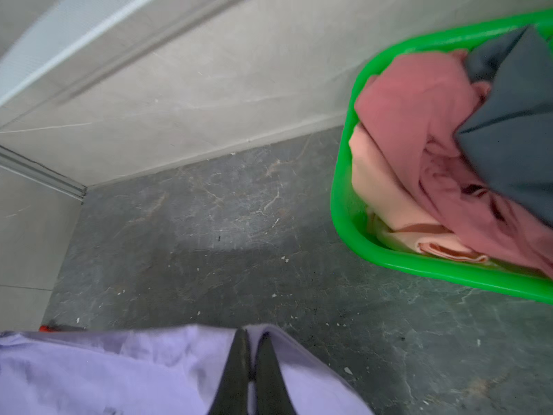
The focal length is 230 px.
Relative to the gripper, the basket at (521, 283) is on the right.
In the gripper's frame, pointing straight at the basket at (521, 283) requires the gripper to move down.
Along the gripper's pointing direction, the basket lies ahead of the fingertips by 6.7 centimeters.
